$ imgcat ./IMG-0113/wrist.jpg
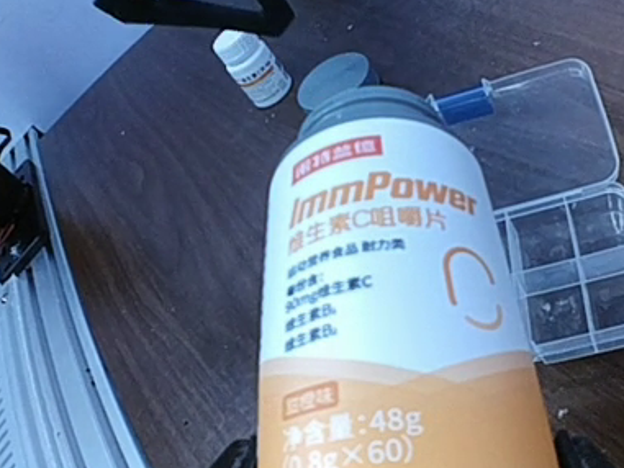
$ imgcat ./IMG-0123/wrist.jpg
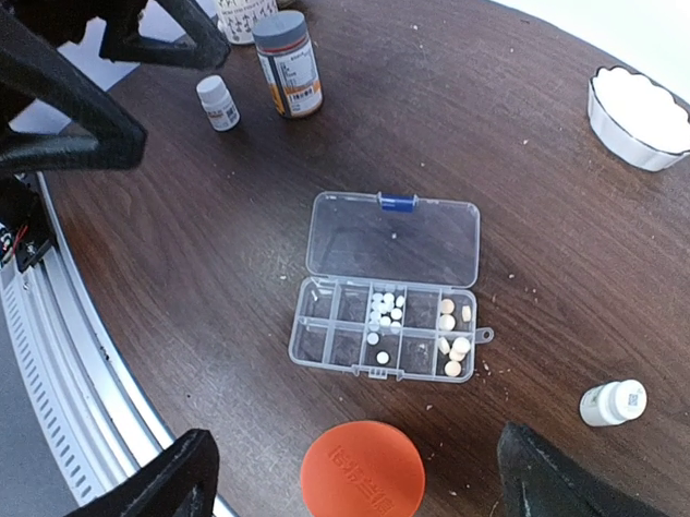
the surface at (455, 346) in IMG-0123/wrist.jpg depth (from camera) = 24 centimetres.
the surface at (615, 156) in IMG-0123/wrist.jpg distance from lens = 31 centimetres.
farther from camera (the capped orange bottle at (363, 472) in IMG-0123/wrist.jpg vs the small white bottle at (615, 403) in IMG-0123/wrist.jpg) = The small white bottle.
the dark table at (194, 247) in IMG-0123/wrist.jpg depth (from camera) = 32 centimetres.
